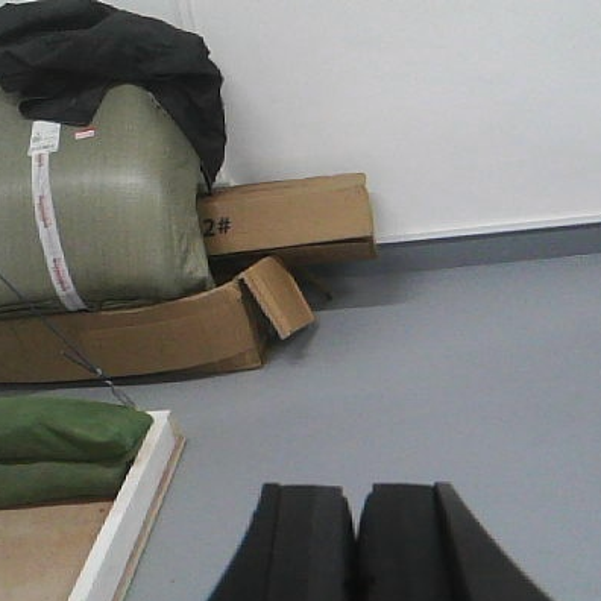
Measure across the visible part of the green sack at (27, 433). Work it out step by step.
Real size ≈ 13.8 cm
Opposite edges: (26, 396), (28, 460)
Apparent size = √((28 - 26)² + (460 - 396)²) = 64 px
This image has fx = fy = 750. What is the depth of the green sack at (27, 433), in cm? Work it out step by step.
Depth = focal length × real size / apparent size = 750 × 13.8 / 64 = 161.7 cm
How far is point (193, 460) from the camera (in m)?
1.686
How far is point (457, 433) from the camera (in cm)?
165.6
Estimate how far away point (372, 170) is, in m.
2.301
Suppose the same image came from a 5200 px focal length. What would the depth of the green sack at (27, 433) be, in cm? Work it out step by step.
Depth = focal length × real size / apparent size = 5200 × 13.8 / 64 = 1121.2 cm
